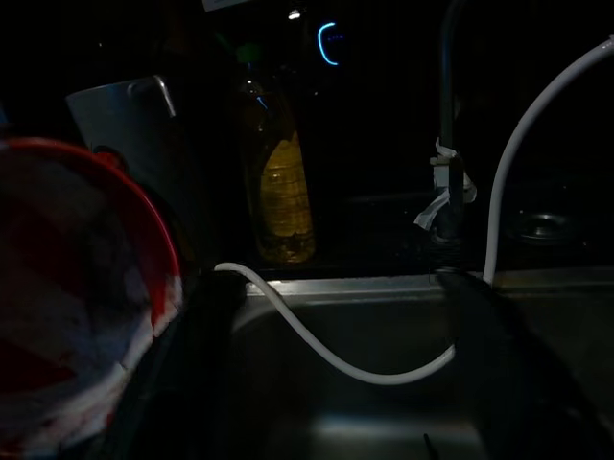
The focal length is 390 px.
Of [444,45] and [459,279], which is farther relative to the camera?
[444,45]

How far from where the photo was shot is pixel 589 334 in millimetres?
396

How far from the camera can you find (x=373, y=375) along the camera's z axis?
0.429 metres

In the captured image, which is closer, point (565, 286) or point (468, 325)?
point (468, 325)

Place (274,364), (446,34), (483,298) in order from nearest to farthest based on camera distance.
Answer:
(483,298) → (446,34) → (274,364)

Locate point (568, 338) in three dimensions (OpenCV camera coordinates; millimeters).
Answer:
(274, 122, 403)

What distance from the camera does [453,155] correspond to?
42.1cm

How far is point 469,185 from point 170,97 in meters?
0.301

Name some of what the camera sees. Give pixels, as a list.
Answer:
- bowl (77, 316)

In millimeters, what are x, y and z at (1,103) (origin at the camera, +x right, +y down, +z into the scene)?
(-402, -156, 508)

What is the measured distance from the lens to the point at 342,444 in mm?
466

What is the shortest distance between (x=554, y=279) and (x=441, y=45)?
0.885 ft

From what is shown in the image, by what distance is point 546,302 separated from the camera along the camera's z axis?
402 mm

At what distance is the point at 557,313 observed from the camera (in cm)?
40.0

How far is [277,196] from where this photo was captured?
1.595ft

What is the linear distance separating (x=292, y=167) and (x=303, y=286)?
0.474ft

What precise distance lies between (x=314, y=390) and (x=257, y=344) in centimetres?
9.9

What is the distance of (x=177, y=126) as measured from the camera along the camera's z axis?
439 millimetres
